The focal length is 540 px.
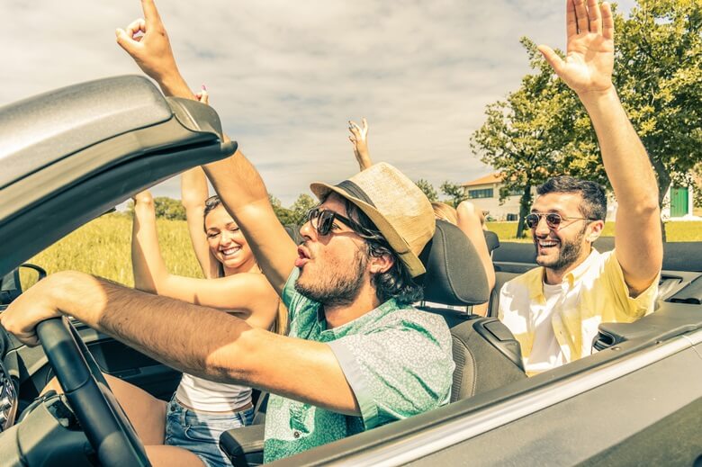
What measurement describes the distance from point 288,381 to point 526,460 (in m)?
0.54

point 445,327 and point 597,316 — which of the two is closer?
point 445,327

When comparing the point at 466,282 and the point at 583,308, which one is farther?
the point at 583,308

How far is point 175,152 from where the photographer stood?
0.76 metres

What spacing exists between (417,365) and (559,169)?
2643 centimetres

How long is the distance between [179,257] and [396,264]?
5.02 m

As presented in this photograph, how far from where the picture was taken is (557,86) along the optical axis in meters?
23.5

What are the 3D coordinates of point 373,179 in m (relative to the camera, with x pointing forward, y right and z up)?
(1.98, 0.08, 0.20)

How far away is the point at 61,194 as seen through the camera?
0.70m

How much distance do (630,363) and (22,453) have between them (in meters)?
1.47

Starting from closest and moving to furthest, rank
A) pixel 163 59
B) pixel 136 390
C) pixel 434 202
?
pixel 163 59 < pixel 136 390 < pixel 434 202

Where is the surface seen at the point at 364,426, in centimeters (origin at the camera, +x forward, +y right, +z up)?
(143, 4, -51)

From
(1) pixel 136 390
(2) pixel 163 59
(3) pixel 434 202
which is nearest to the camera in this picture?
(2) pixel 163 59

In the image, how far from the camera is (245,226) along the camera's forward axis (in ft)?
7.16

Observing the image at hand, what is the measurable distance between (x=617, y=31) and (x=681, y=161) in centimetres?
553

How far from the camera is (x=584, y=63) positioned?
2.07 metres

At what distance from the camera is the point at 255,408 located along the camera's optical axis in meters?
2.64

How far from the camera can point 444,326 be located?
1.74 m

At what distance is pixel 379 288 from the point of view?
1973 millimetres

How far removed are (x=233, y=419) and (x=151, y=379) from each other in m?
0.93

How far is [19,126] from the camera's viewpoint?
70 centimetres

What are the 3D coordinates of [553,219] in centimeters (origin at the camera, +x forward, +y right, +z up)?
(275, 103, 7)
